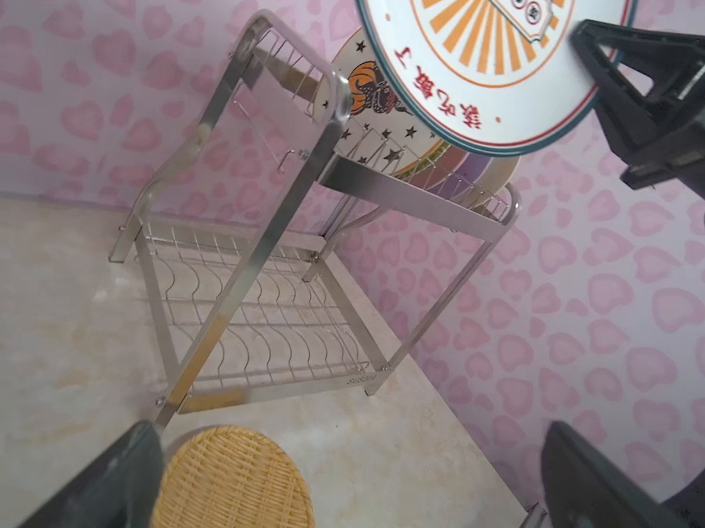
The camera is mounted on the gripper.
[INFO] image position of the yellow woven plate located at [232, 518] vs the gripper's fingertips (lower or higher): Lower
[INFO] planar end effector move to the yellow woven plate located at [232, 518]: Left 12.0 centimetres and down 36.3 centimetres
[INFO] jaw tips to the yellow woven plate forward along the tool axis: 17.6 centimetres
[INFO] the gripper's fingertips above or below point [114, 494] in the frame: Above
